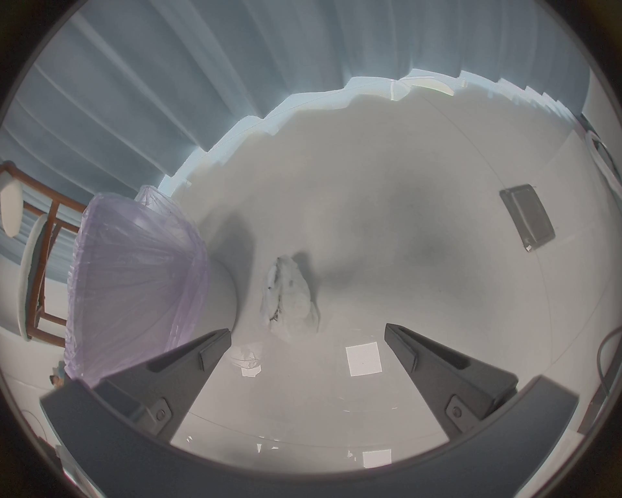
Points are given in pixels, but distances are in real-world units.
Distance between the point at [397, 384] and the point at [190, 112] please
74.7 cm
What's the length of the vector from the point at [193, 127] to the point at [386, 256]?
59.8 cm
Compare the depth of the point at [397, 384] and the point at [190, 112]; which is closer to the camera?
the point at [397, 384]
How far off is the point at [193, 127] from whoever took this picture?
36.2 cm
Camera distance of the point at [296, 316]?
18.7 cm
